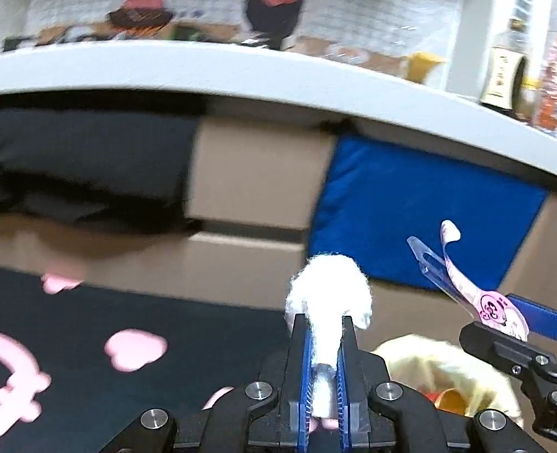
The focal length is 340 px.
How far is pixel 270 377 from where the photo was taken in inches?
3.42

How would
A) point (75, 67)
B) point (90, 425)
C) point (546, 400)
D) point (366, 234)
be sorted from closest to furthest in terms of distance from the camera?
point (546, 400), point (90, 425), point (75, 67), point (366, 234)

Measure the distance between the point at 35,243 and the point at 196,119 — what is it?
328 mm

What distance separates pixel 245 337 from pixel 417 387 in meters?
0.265

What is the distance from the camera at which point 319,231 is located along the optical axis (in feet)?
1.419

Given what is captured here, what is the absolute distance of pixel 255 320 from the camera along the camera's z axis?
0.448 metres

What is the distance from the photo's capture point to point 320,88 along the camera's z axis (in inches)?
13.58

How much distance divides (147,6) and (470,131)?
2.958 ft

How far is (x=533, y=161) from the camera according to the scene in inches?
15.08

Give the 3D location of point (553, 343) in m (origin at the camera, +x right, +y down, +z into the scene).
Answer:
(0.442, 0.192, 0.389)

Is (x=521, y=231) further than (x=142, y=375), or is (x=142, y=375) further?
(x=521, y=231)

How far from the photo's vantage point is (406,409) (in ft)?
0.215

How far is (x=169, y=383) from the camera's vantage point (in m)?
0.333

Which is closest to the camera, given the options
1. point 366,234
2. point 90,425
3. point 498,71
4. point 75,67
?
point 90,425

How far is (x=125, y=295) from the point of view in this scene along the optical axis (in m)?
0.449

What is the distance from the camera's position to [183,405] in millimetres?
311

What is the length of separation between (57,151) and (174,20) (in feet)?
2.175

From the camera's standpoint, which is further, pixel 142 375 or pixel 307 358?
pixel 142 375

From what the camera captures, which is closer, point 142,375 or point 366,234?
point 142,375

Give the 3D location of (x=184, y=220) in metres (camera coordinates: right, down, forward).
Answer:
(-0.122, -0.008, 0.424)

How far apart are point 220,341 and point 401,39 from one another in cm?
91.9

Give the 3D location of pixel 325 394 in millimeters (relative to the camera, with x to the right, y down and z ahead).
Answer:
(14, 55, 101)

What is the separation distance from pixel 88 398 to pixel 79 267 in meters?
0.221
